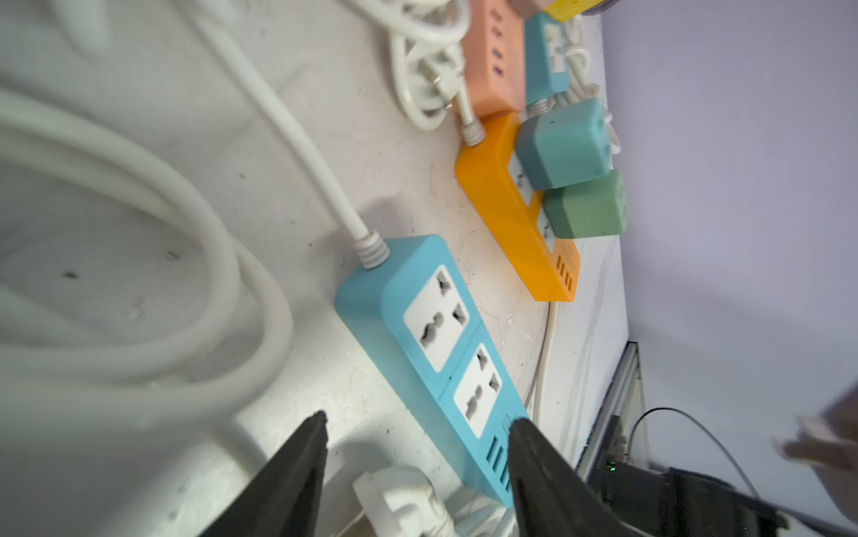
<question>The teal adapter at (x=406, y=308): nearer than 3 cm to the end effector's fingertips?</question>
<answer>no</answer>
